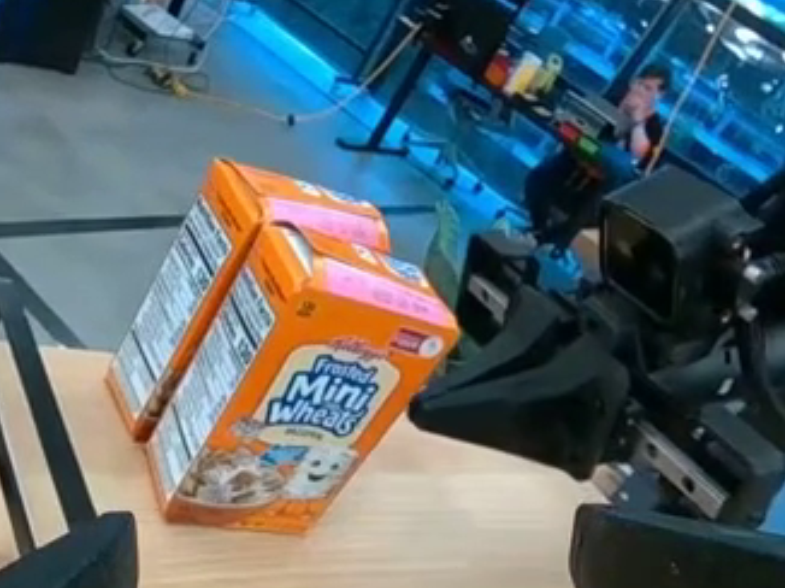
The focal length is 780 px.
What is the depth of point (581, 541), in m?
0.105
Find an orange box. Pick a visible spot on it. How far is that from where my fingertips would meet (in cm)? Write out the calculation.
Where the fingertips would meet: at (354, 546), depth ≈ 11.0 cm
Orange box: at (331, 338), depth ≈ 27.6 cm
Ahead = object depth - fingertip depth = 27.6 - 11.0 = 16.6 cm
Right of the fingertips ≈ 0.7 cm
Down from the fingertips ≈ -4.4 cm
Straight-line distance = √(ahead² + right² + down²) = √(16.6² + 0.7² + (-4.4)²) = 17.2 cm
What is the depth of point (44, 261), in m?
2.309
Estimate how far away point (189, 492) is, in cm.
31.1
